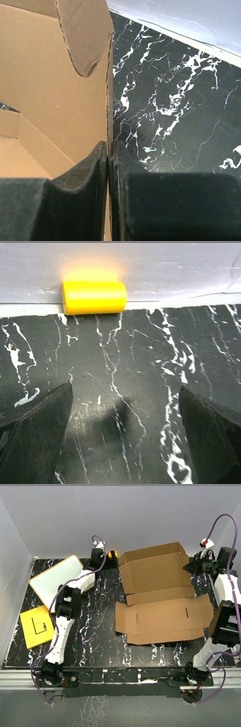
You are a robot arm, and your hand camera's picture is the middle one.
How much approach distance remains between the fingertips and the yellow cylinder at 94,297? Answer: 82mm
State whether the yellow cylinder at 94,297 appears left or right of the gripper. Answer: Left
